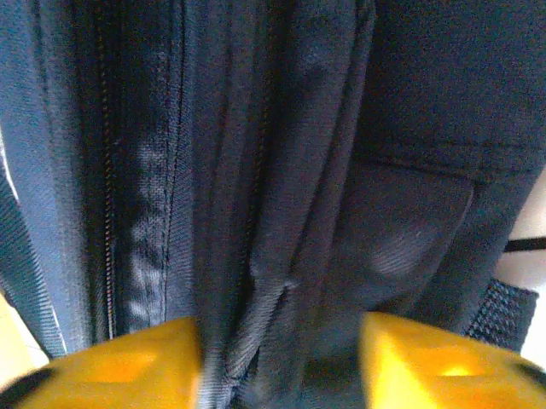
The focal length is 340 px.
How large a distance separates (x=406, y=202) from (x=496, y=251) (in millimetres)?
32

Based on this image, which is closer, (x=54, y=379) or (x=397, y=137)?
(x=54, y=379)

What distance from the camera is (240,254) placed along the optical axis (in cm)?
9.3

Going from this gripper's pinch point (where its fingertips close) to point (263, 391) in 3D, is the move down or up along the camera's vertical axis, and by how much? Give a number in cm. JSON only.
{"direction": "down", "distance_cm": 2.2}

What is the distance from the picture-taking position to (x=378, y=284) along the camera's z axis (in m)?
0.092

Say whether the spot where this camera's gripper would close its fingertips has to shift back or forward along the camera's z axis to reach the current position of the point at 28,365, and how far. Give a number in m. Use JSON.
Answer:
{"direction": "forward", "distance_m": 0.474}

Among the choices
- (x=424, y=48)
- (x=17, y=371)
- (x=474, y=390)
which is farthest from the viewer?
(x=17, y=371)

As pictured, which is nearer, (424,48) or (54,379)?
(54,379)

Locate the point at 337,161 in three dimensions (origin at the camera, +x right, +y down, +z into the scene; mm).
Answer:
(16, -12, 86)

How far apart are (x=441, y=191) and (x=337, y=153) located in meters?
0.030

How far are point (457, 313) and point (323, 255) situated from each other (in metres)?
0.044

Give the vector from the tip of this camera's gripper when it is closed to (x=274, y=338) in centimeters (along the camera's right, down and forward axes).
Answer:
(-0.2, 0.3, 0.4)

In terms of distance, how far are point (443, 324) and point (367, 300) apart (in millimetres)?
25

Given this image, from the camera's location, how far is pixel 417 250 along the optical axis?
0.291 ft

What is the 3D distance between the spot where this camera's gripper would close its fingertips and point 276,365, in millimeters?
14

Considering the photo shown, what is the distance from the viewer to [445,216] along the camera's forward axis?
8.8 cm

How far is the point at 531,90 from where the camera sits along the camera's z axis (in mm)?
80

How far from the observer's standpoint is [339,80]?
0.079 m

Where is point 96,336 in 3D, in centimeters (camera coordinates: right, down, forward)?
(-6.0, 4.4, 11.4)

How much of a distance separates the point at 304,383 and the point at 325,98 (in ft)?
0.279

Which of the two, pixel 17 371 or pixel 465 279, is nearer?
pixel 465 279

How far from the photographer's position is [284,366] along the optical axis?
101 millimetres

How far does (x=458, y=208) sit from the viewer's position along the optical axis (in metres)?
0.088

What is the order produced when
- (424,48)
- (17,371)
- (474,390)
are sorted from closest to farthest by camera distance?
(474,390)
(424,48)
(17,371)

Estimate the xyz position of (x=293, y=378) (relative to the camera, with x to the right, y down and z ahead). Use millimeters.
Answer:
(6, 52, 103)

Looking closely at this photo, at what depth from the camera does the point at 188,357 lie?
0.081m

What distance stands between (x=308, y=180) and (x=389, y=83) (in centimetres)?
3.3
